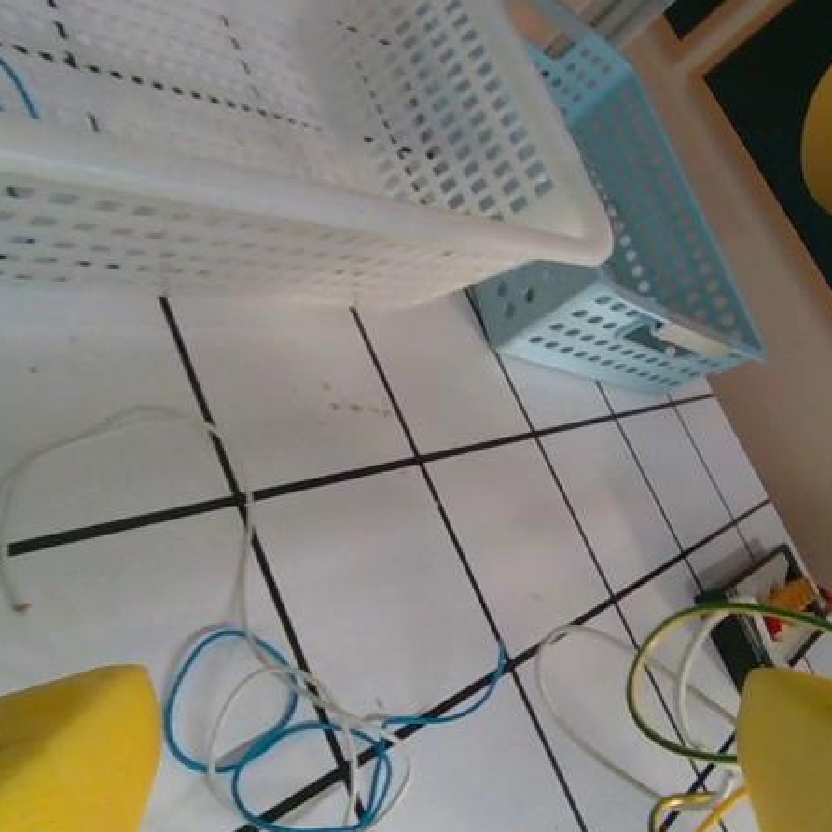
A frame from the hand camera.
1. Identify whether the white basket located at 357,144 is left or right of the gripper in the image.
left
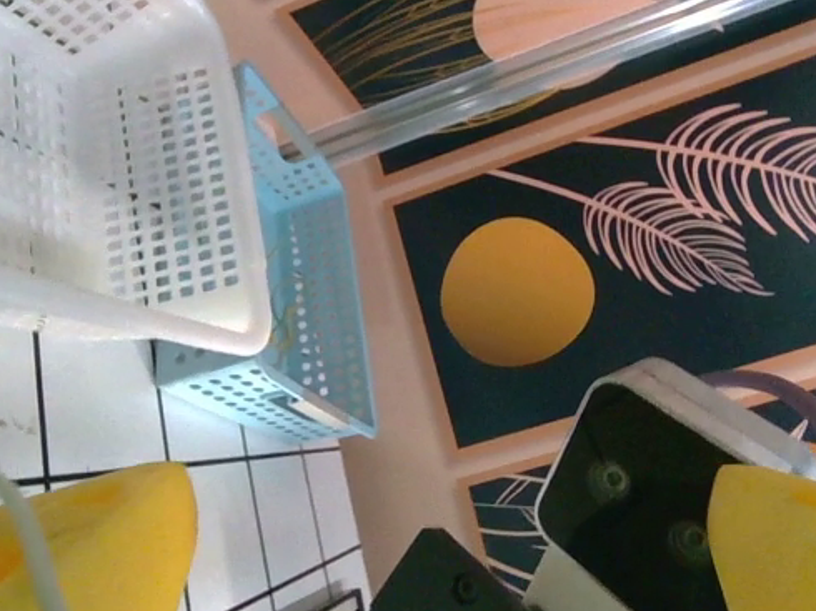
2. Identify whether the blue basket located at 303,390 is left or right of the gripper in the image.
left
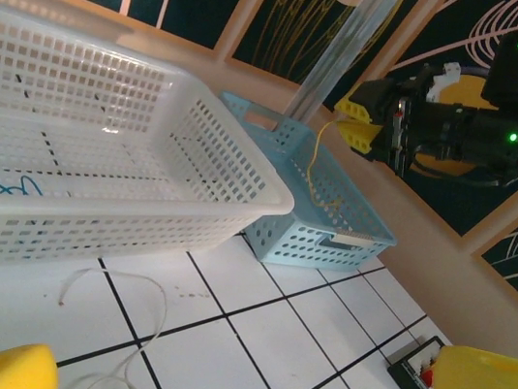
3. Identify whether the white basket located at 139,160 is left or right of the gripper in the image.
left
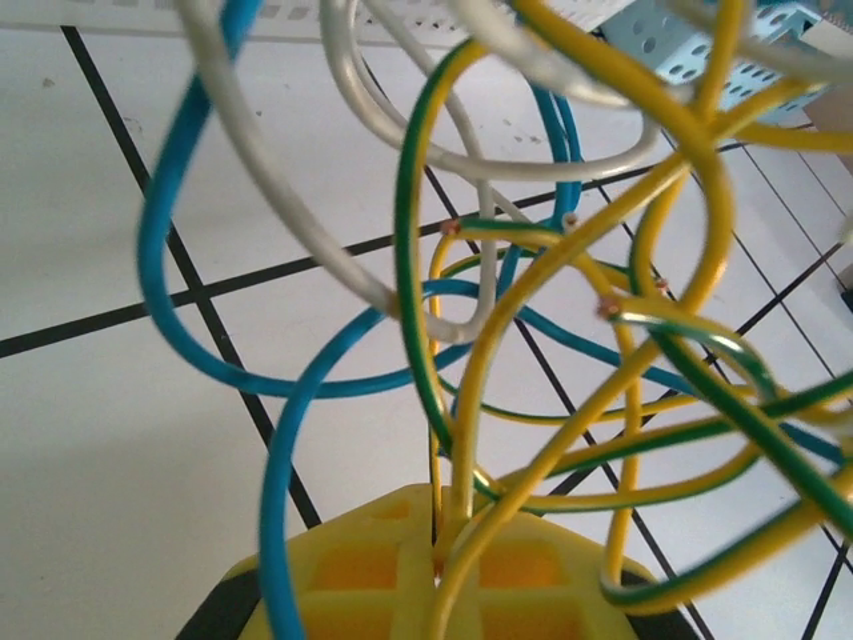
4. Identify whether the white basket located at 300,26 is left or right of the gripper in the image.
left
